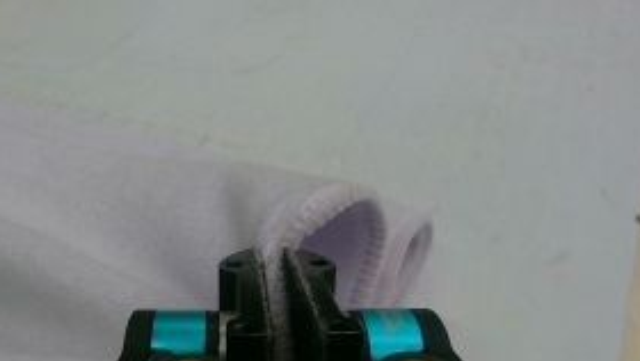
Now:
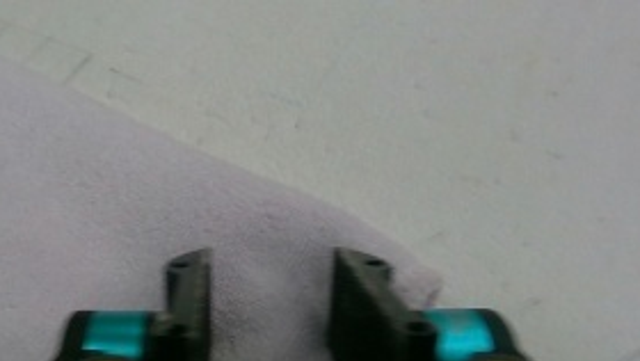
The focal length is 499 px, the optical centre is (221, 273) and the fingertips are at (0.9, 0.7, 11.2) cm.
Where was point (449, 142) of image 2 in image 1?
[436, 162]
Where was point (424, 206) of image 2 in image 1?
[424, 197]
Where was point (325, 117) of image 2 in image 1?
[359, 156]
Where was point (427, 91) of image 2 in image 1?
[421, 136]
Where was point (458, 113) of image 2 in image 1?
[441, 145]
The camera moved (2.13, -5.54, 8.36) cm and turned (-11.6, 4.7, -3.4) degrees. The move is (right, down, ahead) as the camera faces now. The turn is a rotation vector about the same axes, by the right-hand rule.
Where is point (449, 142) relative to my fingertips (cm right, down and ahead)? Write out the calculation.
In image 1: (436, 162)
Lens distortion: small
Corrected for the turn = (436, 162) rotated by (11.6, -4.7, 3.4) degrees = (410, 68)
Parallax in y = 68 - 142 = -74 px
Pixels from centre = 68 - 273 = -205 px
Depth = (focal length * move down - pixels from centre * move ahead) / parallax = (499 * (-5.54) - (-205) * 8.36) / (-74) = (-2764.46 - (-1713.8)) / (-74) = -1050.66 / (-74) = 14.2 cm
Right of the camera = (x - centre x) * depth / focal length = (449 - 221) * 14.2 / 499 = 6.5 cm
Down from the camera = (y - centre y) * depth / focal length = (142 - 273) * 14.2 / 499 = -3.7 cm
From the fingertips = (right, down, depth) - fingertips = (6.5, -3.7, 14.2) - (0.9, 0.7, 11.2) = (5.6, -4.4, 3.0) cm
Is that point where the fingertips would close? no
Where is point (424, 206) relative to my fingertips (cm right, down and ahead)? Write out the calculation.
In image 1: (424, 197)
Lens distortion: small
Corrected for the turn = (424, 197) rotated by (11.6, -4.7, 3.4) degrees = (394, 104)
Parallax in y = 104 - 206 = -102 px
Pixels from centre = 104 - 273 = -169 px
Depth = (focal length * move down - pixels from centre * move ahead) / parallax = (499 * (-5.54) - (-169) * 8.36) / (-102) = (-2764.46 - (-1412.84)) / (-102) = -1351.62 / (-102) = 13.3 cm
Right of the camera = (x - centre x) * depth / focal length = (424 - 221) * 13.3 / 499 = 5.4 cm
Down from the camera = (y - centre y) * depth / focal length = (206 - 273) * 13.3 / 499 = -1.8 cm
From the fingertips = (right, down, depth) - fingertips = (5.4, -1.8, 13.3) - (0.9, 0.7, 11.2) = (4.5, -2.5, 2.1) cm
Is that point where the fingertips would close? no
